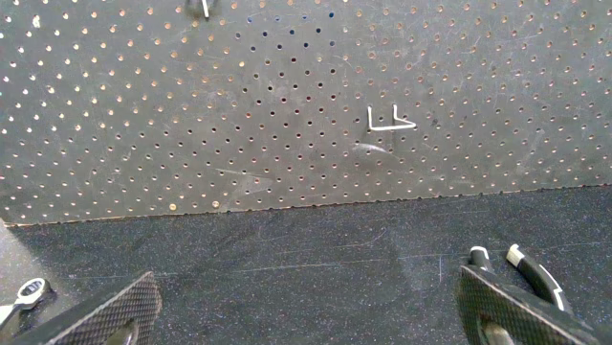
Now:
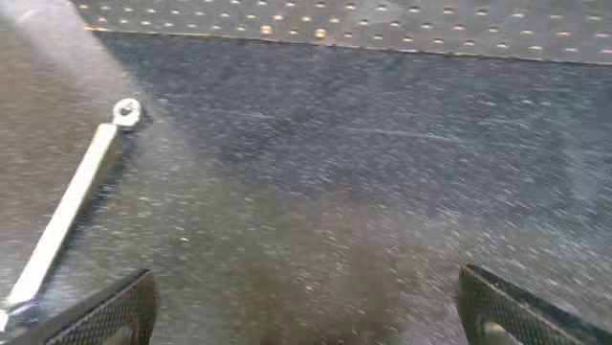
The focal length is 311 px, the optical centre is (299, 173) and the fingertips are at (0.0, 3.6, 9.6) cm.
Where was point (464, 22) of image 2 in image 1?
[315, 184]
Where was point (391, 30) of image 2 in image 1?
[267, 195]
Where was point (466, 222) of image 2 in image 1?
[338, 327]
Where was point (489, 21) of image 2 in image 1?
[330, 182]
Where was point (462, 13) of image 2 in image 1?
[311, 179]
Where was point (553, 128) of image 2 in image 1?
[389, 244]
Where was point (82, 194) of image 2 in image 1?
out of view
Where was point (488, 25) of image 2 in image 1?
[330, 184]
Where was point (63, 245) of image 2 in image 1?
out of view
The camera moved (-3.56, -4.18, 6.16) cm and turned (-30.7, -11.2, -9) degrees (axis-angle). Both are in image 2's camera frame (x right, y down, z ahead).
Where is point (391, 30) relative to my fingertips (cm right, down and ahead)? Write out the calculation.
In image 1: (267, 195)
Lens distortion: small
With the camera's turn undone = (267, 195) rotated by (30.7, 11.2, 9) degrees = (340, 16)
Disparity in x = 340 − 391 = -51 px
Pixels from centre = 340 − 299 = 41 px
Depth = (focal length × move right − pixels from centre × move ahead) ÷ disparity = (311 × (-3.56) − 41 × 6.16) ÷ (-51) = (-1107.16 − 252.56) ÷ (-51) = -1359.72 ÷ (-51) = 26.7 cm
Right of the camera ≈ 8.0 cm
Down from the camera ≈ -12.4 cm
From the fingertips = (right, down, depth) − fingertips = (8.0, -12.4, 26.7) − (0.0, 3.6, 9.6) = (8.0, -16.0, 17.1) cm
Would the fingertips close on that exact spot? no
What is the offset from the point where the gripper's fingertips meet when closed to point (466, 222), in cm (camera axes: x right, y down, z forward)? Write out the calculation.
In image 1: (338, 327)
Lens distortion: small
With the camera's turn undone = (338, 327) rotated by (30.7, 11.2, 9) degrees = (385, 160)
Disparity in x = 385 − 466 = -81 px
Pixels from centre = 385 − 299 = 86 px
Depth = (focal length × move right − pixels from centre × move ahead) ÷ disparity = (311 × (-3.56) − 86 × 6.16) ÷ (-81) = (-1107.16 − 529.76) ÷ (-81) = -1636.92 ÷ (-81) = 20.2 cm
Right of the camera = (x − centre x) × depth ÷ focal length = (466 − 299) × 20.2 ÷ 311 = 10.8 cm
Down from the camera = (y − centre y) × depth ÷ focal length = (222 − 173) × 20.2 ÷ 311 = 3.2 cm
From the fingertips = (right, down, depth) − fingertips = (10.8, 3.2, 20.2) − (0.0, 3.6, 9.6) = (10.8, -0.4, 10.6) cm
Would the fingertips close on that exact spot? no
